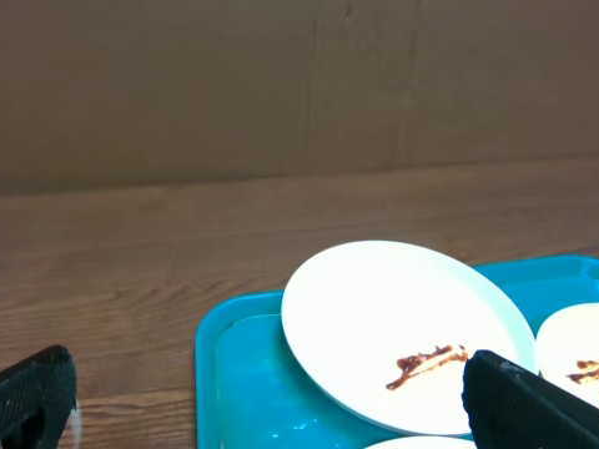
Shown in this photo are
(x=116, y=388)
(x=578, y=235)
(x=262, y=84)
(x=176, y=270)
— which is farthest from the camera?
(x=262, y=84)

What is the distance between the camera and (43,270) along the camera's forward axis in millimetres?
405

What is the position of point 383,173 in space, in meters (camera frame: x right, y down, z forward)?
(0.128, -0.078, 0.637)

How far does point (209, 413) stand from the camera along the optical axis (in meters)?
0.259

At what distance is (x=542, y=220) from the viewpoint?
520mm

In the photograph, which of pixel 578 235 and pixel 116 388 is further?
pixel 578 235

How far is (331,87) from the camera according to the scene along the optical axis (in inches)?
22.56

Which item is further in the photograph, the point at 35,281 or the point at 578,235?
the point at 578,235

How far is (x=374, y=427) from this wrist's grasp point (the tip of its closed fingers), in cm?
20.2

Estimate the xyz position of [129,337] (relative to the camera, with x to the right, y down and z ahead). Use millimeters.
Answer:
(-142, 94, 326)

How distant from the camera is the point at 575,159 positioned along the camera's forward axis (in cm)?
70.5

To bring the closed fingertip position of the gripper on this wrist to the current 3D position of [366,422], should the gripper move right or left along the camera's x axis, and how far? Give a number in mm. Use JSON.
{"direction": "right", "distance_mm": 51}

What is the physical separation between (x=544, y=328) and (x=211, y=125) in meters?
0.454

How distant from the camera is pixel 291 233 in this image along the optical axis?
47.8 cm

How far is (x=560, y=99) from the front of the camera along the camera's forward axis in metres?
0.655

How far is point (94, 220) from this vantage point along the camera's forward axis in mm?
500

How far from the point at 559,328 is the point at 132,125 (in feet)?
1.748

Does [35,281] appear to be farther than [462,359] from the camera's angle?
Yes

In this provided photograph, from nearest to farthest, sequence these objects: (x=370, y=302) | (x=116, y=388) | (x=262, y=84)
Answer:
1. (x=116, y=388)
2. (x=370, y=302)
3. (x=262, y=84)

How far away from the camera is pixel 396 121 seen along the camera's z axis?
0.618 metres

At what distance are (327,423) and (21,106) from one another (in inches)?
21.17

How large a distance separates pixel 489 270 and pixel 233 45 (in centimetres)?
40.1

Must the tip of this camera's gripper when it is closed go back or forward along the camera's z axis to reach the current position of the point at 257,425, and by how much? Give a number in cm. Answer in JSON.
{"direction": "forward", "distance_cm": 16.5}

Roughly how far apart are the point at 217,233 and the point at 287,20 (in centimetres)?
28.7

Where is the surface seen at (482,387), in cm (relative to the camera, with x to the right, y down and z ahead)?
(4.0, 3.6, 9.2)

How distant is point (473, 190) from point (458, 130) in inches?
4.43

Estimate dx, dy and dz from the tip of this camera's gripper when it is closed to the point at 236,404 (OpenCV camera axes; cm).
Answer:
(-3.5, 8.9, 17.7)
